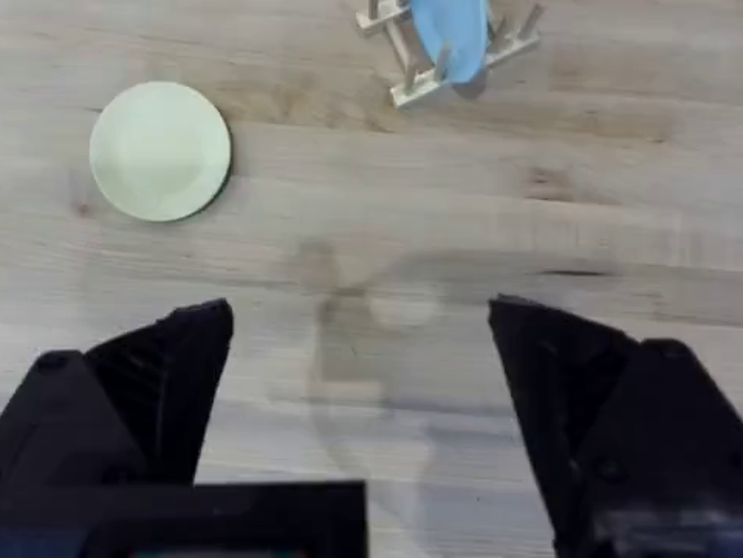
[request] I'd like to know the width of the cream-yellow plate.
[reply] approx. 4.5 inches
